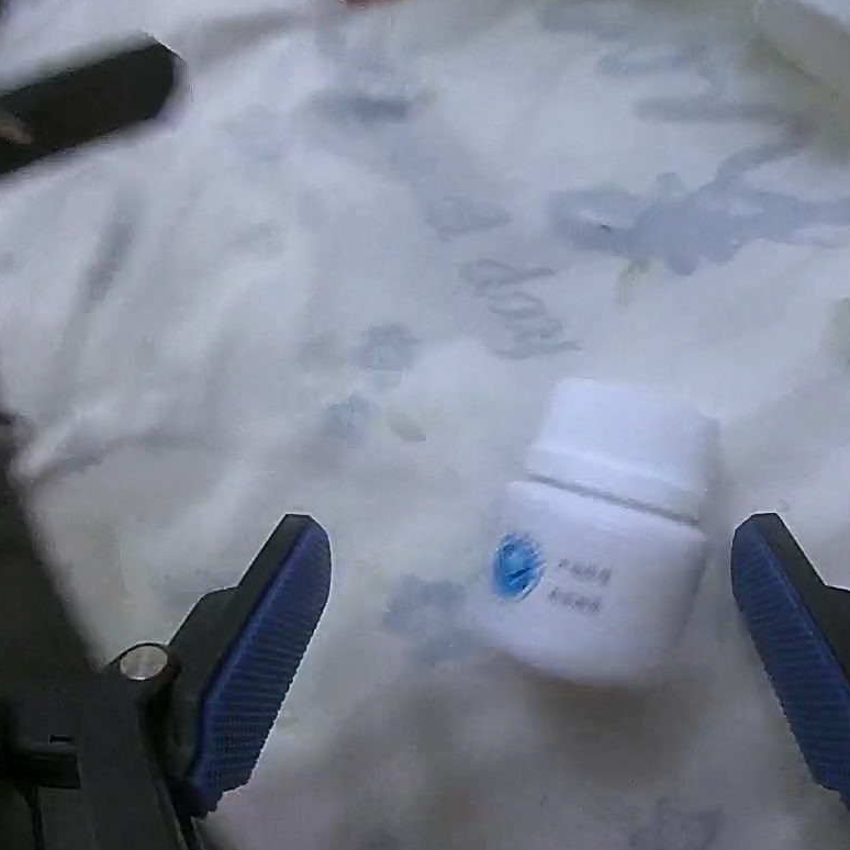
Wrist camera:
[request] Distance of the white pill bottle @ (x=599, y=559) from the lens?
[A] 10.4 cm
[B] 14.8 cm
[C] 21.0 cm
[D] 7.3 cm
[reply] [A] 10.4 cm
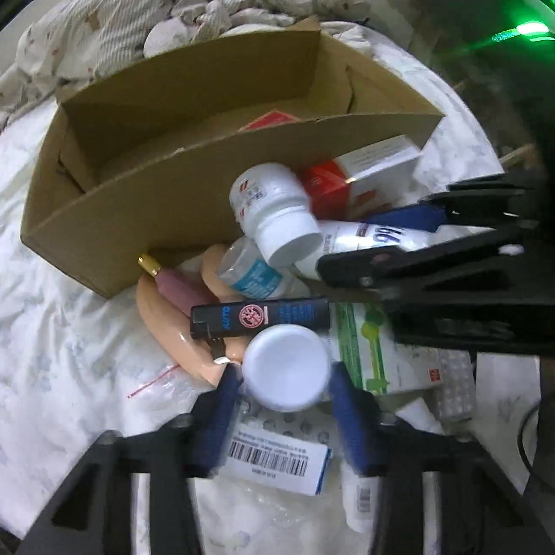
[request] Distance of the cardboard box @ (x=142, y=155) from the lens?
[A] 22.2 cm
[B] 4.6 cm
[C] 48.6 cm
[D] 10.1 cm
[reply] [A] 22.2 cm
